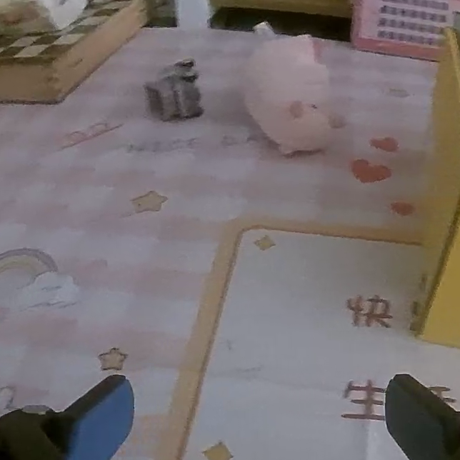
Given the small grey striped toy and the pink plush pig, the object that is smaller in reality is the small grey striped toy.
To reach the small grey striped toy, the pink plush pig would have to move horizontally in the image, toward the left.
